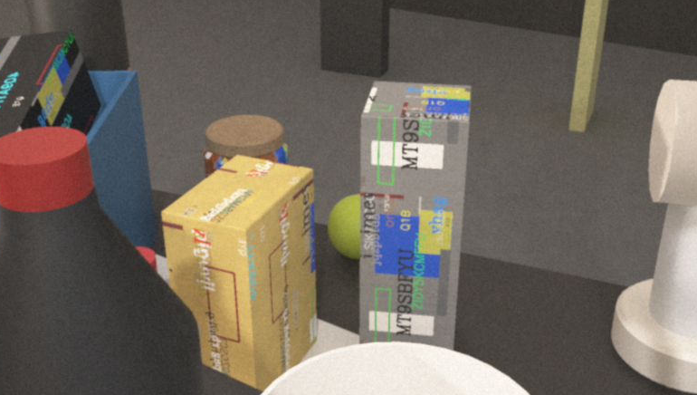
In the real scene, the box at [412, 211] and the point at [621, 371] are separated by 0.22 meters, point to point.
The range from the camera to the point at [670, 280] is 0.63 meters.
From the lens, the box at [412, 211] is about 0.59 meters away.
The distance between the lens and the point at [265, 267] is 0.57 meters.
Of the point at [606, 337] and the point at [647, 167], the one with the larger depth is the point at [647, 167].
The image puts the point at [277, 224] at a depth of 0.57 meters.
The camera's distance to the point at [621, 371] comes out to 0.65 meters.
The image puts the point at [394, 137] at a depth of 0.57 meters.
